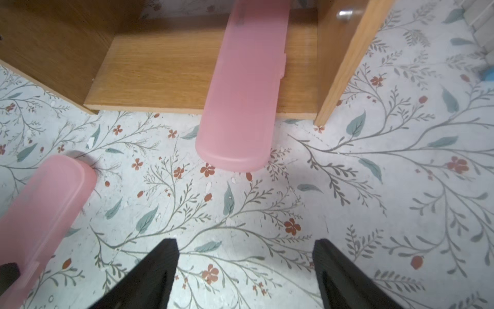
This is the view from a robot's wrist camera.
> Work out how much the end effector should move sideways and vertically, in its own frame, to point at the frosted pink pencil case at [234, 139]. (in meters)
0.011 m to the left, 0.024 m up
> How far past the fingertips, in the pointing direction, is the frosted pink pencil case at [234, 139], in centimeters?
9.0 cm
